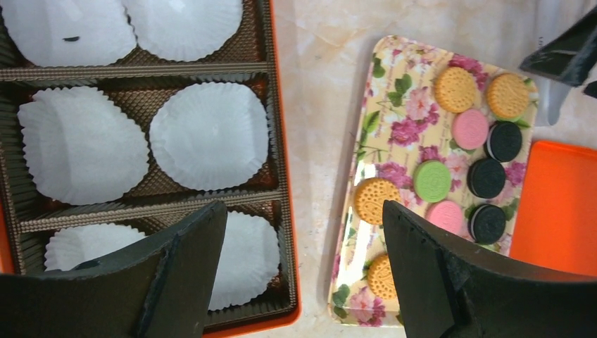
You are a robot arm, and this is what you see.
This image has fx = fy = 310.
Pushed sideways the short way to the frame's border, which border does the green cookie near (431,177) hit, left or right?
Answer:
Right
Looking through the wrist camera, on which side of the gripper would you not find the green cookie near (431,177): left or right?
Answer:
Left
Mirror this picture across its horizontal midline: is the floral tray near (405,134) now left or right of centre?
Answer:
Right
